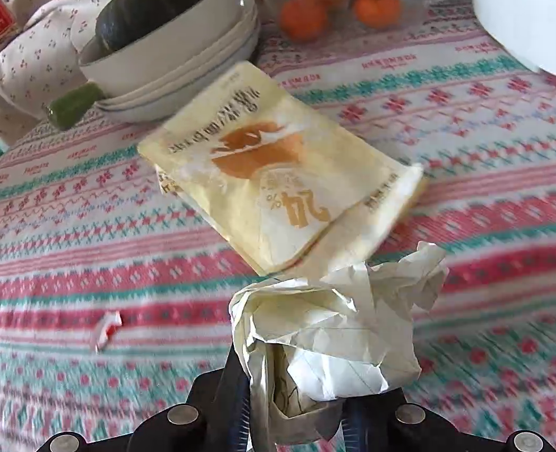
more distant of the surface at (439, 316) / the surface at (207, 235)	the surface at (207, 235)
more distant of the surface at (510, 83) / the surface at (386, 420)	the surface at (510, 83)
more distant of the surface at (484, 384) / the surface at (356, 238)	the surface at (356, 238)
